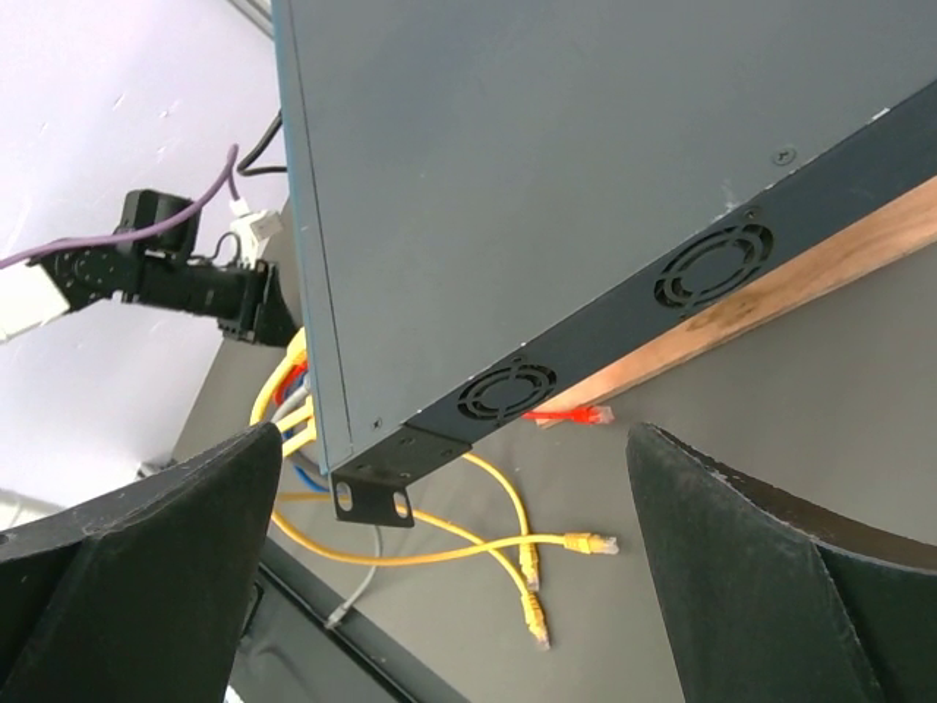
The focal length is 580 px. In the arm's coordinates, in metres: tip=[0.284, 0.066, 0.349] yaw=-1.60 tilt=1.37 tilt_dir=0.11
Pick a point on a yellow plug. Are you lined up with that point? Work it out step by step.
Yellow plug: pixel (583, 542)
Spot straight below the gripper: (512, 461)
Offset right in the picture ≈ -0.100 m, ignoring height (the point only appears right of the landing spot because of the viewpoint)
Offset up in the picture ≈ 0.017 m, ignoring height (the point only appears below the landing spot because of the viewpoint)
Picture right, in the arm's axes = (cos(yaw), sin(yaw)) = (cos(-1.60), sin(-1.60)) = (-0.029, -1.000)
Picture up, in the arm's axes = (-sin(yaw), cos(yaw)) = (1.000, -0.029)
Move = offset right × picture right + offset up × picture up = -0.100 × (-0.029, -1.000) + 0.017 × (1.000, -0.029) = (0.020, 0.100) m
Goal = tip + move = (0.284, 0.066) + (0.020, 0.100) = (0.304, 0.166) m
Length of the move = √(0.020² + 0.100²) = 0.102 m
Lined up (within 0.02 m)? 0.102 ≥ 0.02, so no
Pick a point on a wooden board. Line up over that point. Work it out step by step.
Wooden board: pixel (896, 230)
Spot straight below the gripper: (512, 461)
Offset right in the picture ≈ 0.158 m
Offset up in the picture ≈ 0.207 m
Picture right, in the arm's axes = (cos(yaw), sin(yaw)) = (cos(-1.60), sin(-1.60)) = (-0.029, -1.000)
Picture up, in the arm's axes = (-sin(yaw), cos(yaw)) = (1.000, -0.029)
Move = offset right × picture right + offset up × picture up = 0.158 × (-0.029, -1.000) + 0.207 × (1.000, -0.029) = (0.202, -0.164) m
Goal = tip + move = (0.284, 0.066) + (0.202, -0.164) = (0.486, -0.098) m
Length of the move = √(0.202² + (-0.164)²) = 0.260 m
Already lined up (within 0.02 m)? 0.260 ≥ 0.02, so no
